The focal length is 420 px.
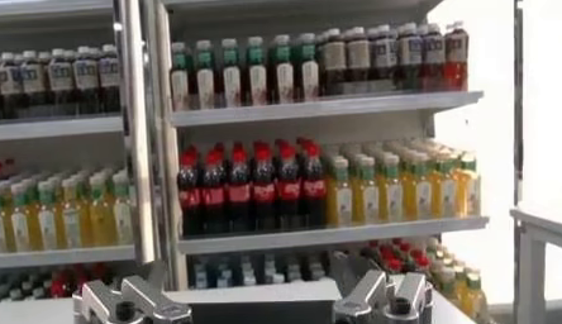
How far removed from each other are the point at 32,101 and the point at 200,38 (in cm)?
58.1

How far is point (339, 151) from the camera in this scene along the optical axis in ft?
4.550

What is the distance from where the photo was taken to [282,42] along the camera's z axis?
1.191m

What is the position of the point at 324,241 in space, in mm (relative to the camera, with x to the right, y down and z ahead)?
(118, 221, 1181)

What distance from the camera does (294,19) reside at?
1455 millimetres

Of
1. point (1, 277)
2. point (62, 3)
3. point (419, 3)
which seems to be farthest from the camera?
point (419, 3)

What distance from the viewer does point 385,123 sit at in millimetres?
1544

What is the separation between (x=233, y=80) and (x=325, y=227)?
490 millimetres

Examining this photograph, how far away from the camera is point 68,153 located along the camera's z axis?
139.4cm

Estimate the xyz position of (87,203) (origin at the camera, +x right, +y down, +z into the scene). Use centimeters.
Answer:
(-55.0, 11.7, 114.2)

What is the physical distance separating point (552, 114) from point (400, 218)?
836mm

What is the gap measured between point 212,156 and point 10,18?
0.711 meters

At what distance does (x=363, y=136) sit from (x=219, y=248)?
687 millimetres

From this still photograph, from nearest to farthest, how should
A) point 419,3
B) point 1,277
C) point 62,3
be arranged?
point 62,3, point 1,277, point 419,3

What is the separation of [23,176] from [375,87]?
1.128 metres

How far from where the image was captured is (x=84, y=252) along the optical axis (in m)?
1.105

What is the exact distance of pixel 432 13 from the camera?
1555 millimetres

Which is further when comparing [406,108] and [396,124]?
[396,124]

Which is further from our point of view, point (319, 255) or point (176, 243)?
point (319, 255)

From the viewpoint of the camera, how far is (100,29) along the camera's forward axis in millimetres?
1338

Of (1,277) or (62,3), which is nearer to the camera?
(62,3)

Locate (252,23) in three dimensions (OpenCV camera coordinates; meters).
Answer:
(-0.100, -0.468, 1.431)

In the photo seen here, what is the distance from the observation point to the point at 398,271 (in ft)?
3.914
